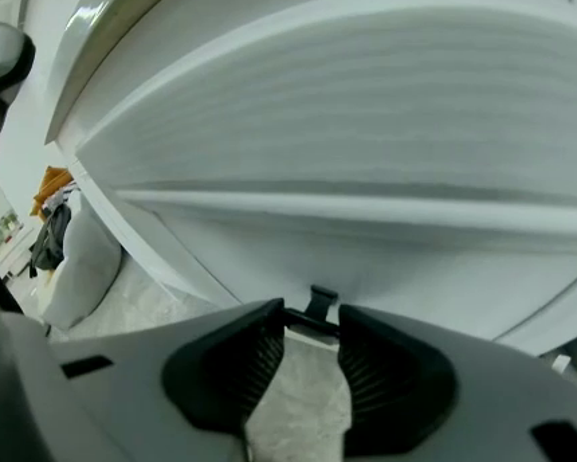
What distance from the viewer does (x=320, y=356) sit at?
58.9 cm

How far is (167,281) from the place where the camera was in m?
0.76

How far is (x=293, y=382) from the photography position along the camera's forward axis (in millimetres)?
552

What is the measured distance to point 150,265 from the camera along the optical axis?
0.68m
